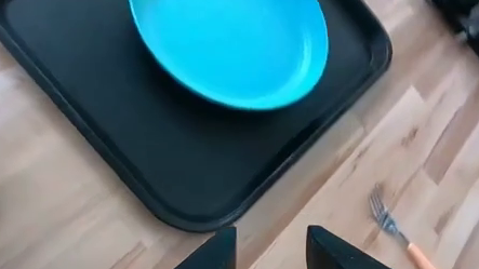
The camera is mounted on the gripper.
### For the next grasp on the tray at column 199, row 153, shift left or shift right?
left

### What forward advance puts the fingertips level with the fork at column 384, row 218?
33.1 centimeters

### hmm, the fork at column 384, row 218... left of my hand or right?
right

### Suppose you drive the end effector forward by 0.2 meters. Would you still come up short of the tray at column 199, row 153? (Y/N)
Y

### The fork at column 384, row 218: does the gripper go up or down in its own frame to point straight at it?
down

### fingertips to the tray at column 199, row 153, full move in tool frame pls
6.0 centimeters left, 4.8 centimeters down, 28.0 centimeters forward

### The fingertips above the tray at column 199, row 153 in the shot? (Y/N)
N

